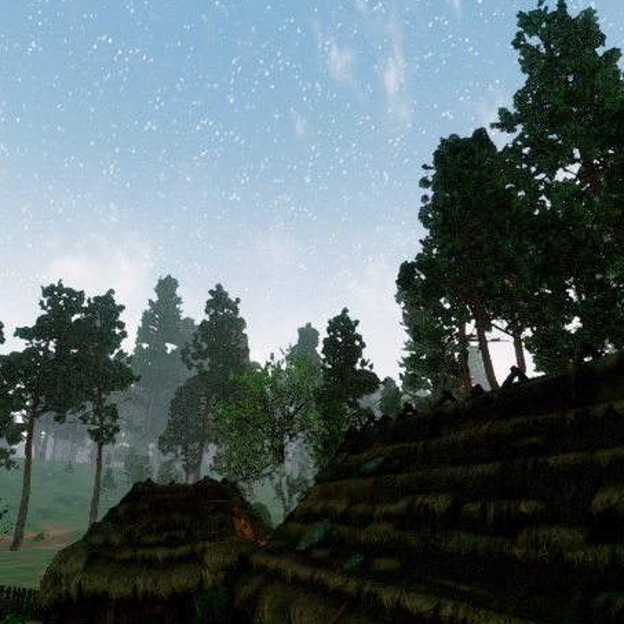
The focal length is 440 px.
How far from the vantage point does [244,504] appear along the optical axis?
1812cm

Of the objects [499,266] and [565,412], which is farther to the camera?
[499,266]

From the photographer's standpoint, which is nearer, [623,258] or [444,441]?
[444,441]

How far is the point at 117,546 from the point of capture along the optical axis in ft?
45.7

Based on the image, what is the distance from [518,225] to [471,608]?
36.8 meters

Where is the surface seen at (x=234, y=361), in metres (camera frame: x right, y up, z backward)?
(-13.76, -9.06, -78.26)

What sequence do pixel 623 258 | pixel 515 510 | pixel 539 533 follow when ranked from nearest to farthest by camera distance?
pixel 539 533, pixel 515 510, pixel 623 258

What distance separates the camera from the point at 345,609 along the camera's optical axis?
751 cm

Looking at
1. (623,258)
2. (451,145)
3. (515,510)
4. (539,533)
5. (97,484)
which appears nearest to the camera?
(539,533)

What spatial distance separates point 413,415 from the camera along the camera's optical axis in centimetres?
1268

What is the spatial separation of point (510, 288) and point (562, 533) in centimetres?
3792

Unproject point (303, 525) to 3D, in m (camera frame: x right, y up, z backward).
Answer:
(-0.22, -5.96, -11.97)

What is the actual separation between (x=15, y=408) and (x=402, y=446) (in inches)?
2379

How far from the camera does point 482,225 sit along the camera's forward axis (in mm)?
36719

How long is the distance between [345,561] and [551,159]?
49.4m

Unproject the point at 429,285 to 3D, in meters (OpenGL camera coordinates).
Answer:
(10.80, 2.29, -40.90)

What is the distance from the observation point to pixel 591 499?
19.1ft

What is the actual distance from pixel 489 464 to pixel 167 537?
11.0 meters

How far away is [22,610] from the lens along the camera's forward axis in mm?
23452

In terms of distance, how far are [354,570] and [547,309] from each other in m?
29.6

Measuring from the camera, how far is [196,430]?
75.3 meters

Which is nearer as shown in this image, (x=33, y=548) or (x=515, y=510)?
(x=515, y=510)

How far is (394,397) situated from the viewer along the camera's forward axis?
62.5m
